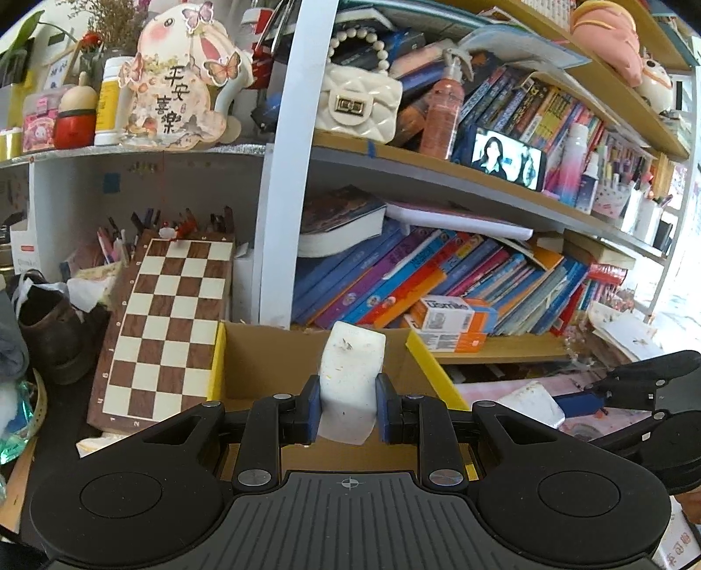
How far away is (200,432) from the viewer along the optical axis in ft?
0.247

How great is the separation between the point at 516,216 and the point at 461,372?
0.389 metres

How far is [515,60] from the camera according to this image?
361 mm

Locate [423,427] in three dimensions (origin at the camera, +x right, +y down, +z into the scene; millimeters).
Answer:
(19, 34, 82)

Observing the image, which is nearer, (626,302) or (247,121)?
(247,121)

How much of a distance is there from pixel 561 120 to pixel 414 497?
2.108ft

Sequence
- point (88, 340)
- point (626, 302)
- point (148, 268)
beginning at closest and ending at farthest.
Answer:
point (88, 340), point (148, 268), point (626, 302)

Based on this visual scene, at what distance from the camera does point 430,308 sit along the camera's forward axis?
479mm

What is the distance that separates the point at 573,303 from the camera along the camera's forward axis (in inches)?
24.70

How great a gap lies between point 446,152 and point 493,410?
1.250 feet

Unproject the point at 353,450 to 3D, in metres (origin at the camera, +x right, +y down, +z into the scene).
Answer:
(0.003, 0.174, 0.359)

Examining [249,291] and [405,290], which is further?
[405,290]

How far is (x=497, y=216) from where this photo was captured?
675 mm

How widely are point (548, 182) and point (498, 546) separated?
24.27 inches

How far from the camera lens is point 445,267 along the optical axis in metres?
0.525

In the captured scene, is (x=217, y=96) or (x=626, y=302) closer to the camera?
(x=217, y=96)

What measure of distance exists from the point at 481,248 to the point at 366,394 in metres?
0.459

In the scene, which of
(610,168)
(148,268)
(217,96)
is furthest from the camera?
(610,168)

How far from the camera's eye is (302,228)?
42.7 centimetres

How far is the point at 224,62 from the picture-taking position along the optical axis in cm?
24.7

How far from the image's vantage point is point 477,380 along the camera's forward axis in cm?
65.5

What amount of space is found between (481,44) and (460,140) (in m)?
0.160

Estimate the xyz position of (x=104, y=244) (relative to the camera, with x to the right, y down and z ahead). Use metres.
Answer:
(-0.440, -0.103, 0.457)
